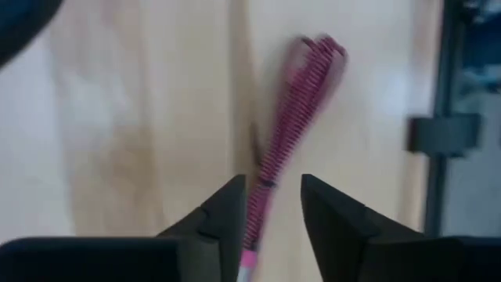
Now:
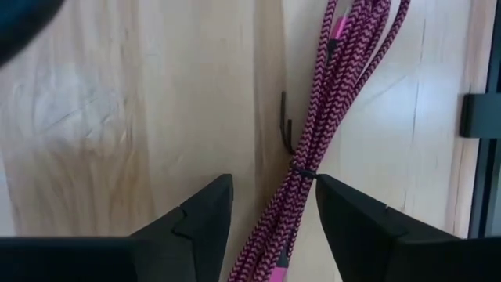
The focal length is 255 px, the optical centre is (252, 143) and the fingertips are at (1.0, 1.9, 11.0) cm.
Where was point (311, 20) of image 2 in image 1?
[273, 71]
